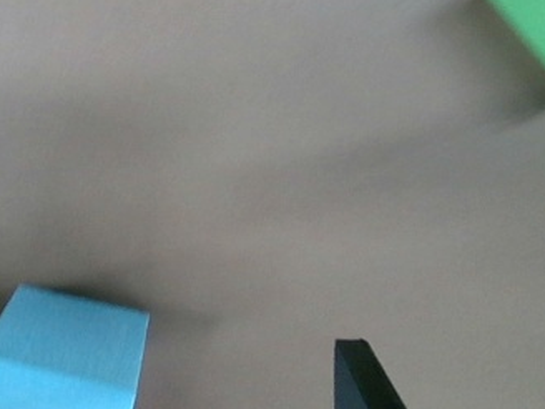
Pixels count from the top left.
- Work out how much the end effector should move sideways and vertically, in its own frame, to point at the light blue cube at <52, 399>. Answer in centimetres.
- 3.5 centimetres to the left / 4.3 centimetres down
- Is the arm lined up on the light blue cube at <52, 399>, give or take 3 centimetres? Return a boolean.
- false
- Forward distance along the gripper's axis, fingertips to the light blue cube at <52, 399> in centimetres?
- ~5.2 centimetres
